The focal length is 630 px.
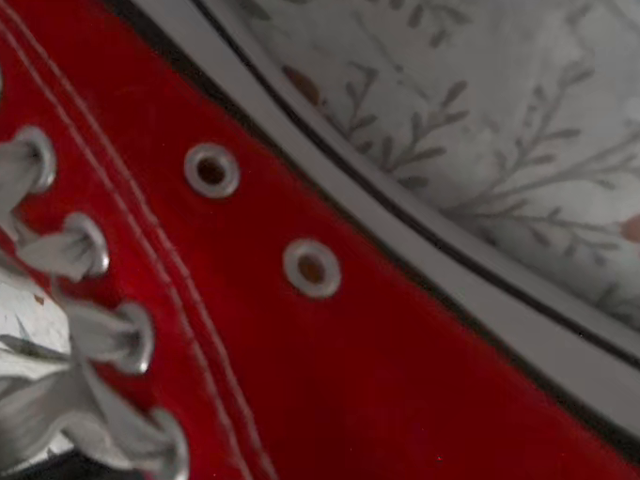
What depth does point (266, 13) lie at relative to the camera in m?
0.121

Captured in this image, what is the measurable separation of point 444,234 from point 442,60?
27 millimetres

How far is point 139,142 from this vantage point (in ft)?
0.305

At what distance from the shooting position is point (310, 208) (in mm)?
97

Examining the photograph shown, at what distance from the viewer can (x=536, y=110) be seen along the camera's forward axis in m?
0.115

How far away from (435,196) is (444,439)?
5.2 centimetres

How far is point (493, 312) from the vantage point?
0.109 meters

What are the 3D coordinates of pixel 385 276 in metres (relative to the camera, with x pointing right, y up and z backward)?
(0.008, -0.005, -0.097)

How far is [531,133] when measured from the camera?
0.387 ft

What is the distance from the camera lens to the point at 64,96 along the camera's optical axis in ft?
0.306

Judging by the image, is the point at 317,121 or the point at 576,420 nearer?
the point at 576,420

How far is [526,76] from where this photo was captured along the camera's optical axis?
0.113 m

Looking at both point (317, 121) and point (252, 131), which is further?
point (317, 121)

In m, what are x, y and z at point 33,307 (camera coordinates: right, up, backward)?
(-0.101, -0.023, -0.211)

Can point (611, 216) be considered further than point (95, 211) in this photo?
Yes

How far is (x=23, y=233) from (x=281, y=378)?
0.151ft

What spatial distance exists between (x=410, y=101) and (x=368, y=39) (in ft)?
0.041

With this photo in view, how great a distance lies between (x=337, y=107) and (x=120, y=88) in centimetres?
4.6

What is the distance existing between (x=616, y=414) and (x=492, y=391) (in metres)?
0.022

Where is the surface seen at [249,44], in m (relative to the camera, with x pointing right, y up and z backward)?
(-0.013, 0.034, -0.119)

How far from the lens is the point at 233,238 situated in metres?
0.092
